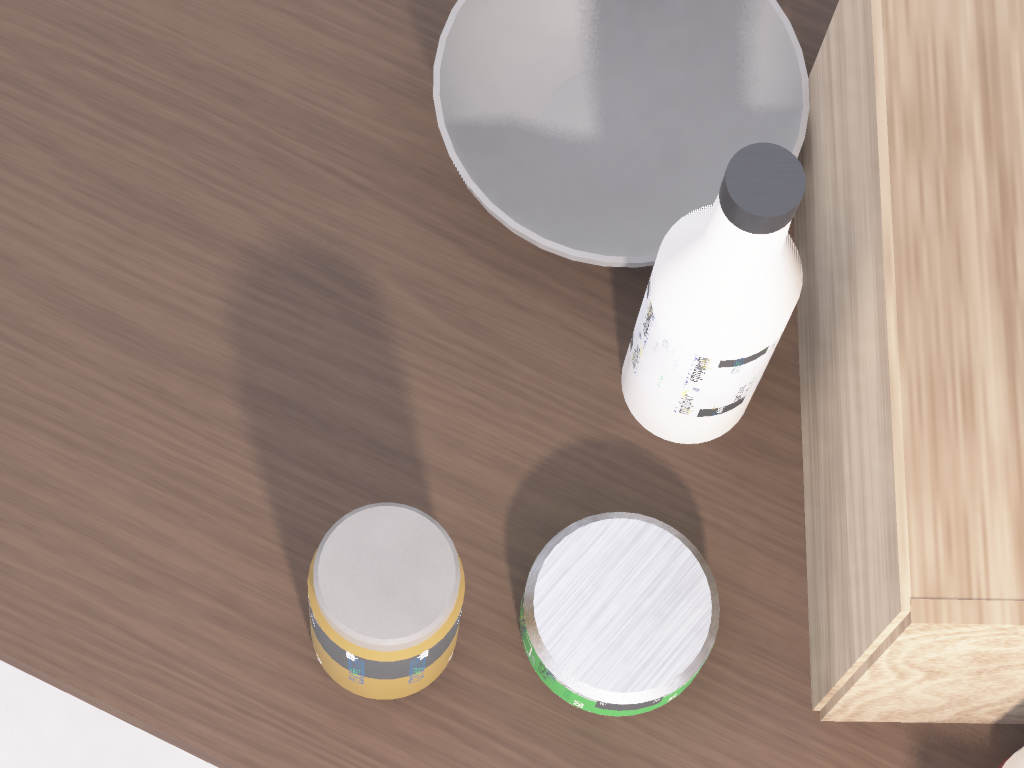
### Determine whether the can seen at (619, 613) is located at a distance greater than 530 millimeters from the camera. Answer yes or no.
yes

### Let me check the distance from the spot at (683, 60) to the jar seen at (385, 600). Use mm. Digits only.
334

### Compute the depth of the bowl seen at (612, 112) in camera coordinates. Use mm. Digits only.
1159

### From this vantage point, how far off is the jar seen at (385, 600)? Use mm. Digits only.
975

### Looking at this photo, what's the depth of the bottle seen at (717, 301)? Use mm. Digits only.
965

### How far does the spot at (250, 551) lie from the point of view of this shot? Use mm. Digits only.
1084

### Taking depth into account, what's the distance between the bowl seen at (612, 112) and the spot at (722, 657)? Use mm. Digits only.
265

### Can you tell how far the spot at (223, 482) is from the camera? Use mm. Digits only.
1093

